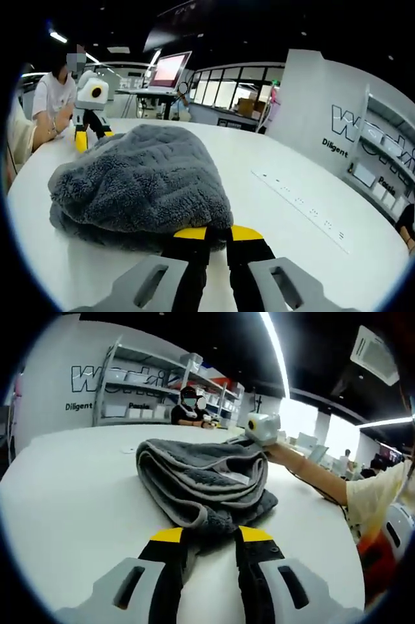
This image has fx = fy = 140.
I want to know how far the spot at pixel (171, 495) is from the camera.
Its depth is about 15.1 centimetres.
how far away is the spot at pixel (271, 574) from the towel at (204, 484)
It comes to 11.0 centimetres.
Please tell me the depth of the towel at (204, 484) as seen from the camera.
Somewhere near 14.7 centimetres.
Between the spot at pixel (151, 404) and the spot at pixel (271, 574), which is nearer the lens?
The spot at pixel (271, 574), by the look of it.
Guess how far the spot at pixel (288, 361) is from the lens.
Close to 234.5 centimetres.
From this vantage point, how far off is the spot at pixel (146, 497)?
About 18.2 centimetres.
